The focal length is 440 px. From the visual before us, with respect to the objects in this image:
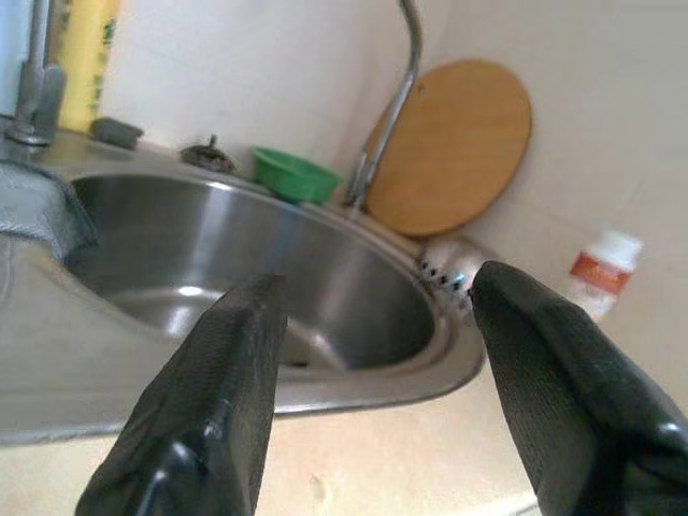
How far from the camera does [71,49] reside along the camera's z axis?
1.498ft

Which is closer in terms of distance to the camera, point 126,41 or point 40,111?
point 40,111

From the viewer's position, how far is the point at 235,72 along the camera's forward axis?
0.596m

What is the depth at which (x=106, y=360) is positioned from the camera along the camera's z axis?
0.200m

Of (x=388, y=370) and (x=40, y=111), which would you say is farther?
(x=40, y=111)

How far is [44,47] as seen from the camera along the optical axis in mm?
398

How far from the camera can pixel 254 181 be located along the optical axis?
0.614 metres

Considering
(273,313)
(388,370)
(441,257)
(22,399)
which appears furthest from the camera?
(441,257)

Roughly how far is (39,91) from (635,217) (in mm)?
598

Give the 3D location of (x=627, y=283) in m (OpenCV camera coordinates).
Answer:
(0.291, 0.032, 0.441)

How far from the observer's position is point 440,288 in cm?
49.3

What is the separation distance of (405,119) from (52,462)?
2.131 ft

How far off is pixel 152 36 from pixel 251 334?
1.891 ft

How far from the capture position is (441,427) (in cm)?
24.6

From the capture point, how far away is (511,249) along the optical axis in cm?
55.7

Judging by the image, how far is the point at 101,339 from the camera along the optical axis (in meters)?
0.212

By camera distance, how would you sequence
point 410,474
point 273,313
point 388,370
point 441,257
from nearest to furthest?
point 273,313 < point 410,474 < point 388,370 < point 441,257

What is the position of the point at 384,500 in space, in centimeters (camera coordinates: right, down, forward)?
(1.8, 10.5, 18.2)

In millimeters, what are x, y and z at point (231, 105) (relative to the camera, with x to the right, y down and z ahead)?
(-157, -207, 613)

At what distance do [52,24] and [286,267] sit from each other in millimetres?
356

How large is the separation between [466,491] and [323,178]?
461 millimetres

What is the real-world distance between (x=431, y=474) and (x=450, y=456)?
2.3 centimetres
